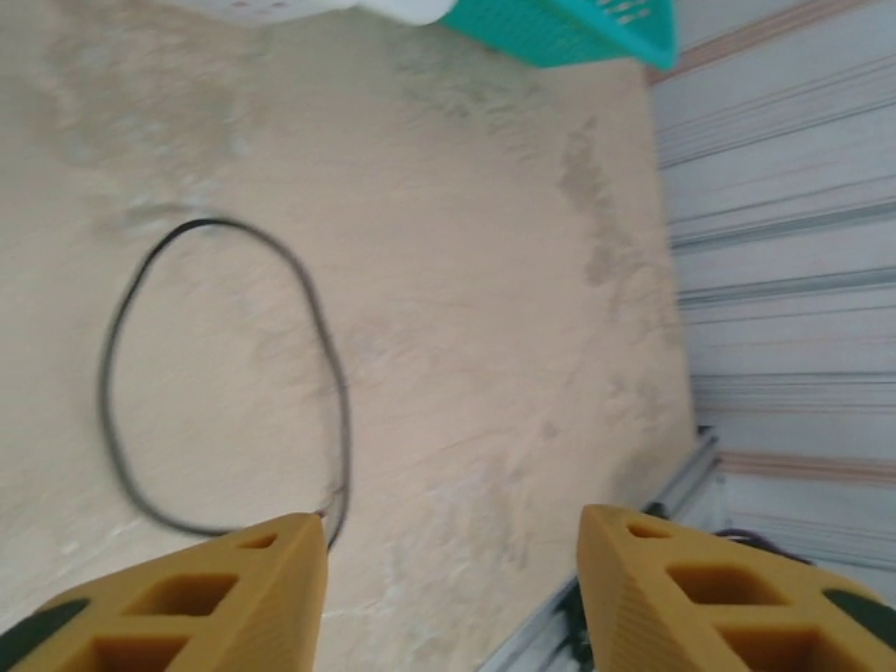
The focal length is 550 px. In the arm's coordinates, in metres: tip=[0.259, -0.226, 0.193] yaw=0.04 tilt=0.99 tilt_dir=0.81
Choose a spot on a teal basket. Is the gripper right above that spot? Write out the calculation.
Teal basket: pixel (549, 34)
Going straight down, the gripper lands at: (112, 467)
Gap right in the image ≈ 0.219 m
Gap up in the image ≈ 0.281 m
Image right, in the arm's axes = (cos(yaw), sin(yaw)) = (cos(0.04), sin(0.04)) = (0.999, 0.040)
Image up, in the arm's axes = (-sin(yaw), cos(yaw)) = (-0.040, 0.999)
Move = gap right × image right + gap up × image up = 0.219 × (0.999, 0.040) + 0.281 × (-0.040, 0.999) = (0.208, 0.289) m
New position = tip + move = (0.259, -0.226) + (0.208, 0.289) = (0.467, 0.063) m
Distance to move = √(0.208² + 0.289²) = 0.356 m
Lined up (within 0.02 m)? 0.356 ≥ 0.02, so no
